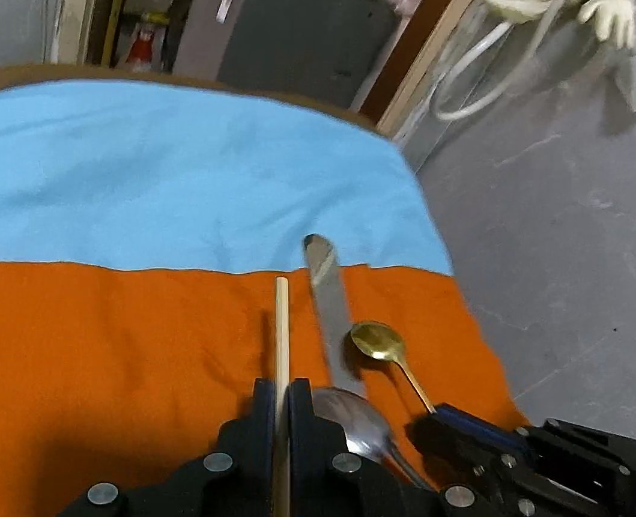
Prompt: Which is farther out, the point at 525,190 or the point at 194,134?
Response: point at 525,190

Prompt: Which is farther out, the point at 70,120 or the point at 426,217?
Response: point at 426,217

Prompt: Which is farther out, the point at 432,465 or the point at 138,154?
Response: point at 138,154

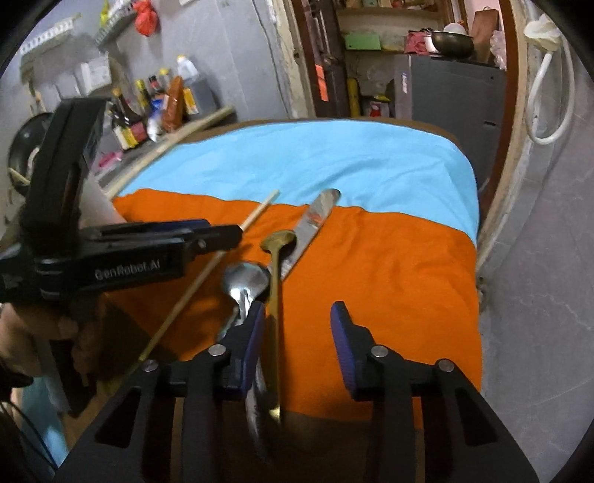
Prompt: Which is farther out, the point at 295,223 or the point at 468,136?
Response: point at 468,136

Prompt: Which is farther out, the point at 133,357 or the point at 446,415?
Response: point at 133,357

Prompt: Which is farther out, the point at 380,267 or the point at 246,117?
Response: point at 246,117

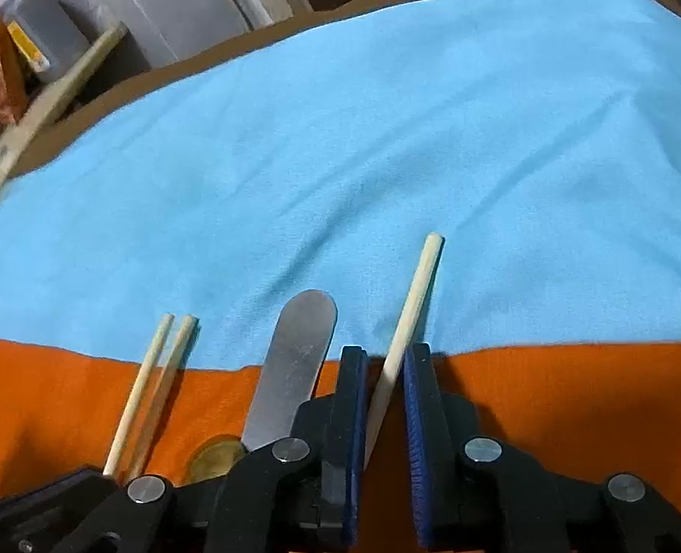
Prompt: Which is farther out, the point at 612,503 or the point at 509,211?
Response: point at 509,211

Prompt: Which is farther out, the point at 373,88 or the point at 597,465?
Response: point at 373,88

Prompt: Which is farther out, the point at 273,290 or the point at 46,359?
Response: point at 46,359

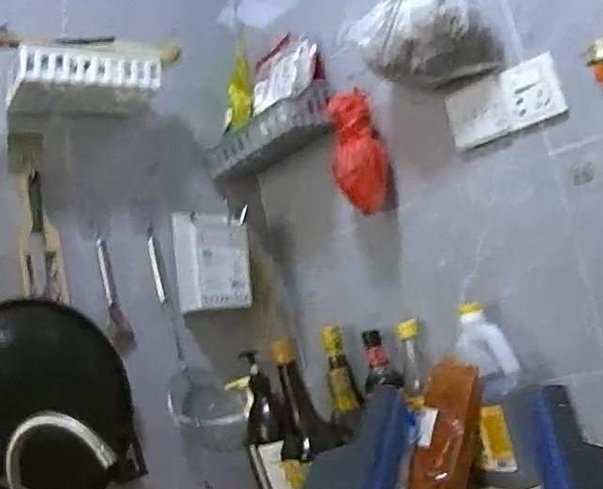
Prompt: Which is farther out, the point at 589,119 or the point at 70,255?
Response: point at 70,255

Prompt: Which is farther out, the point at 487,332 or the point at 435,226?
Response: point at 435,226

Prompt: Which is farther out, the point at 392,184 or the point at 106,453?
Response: point at 392,184

